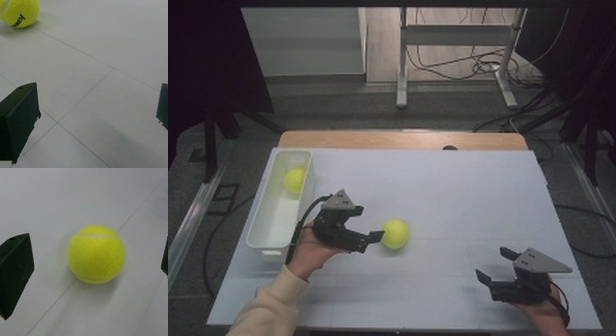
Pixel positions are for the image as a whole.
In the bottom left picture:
- Jaw opening for the ball at column 96, row 253? Measure in cm.
- About 6.2 cm
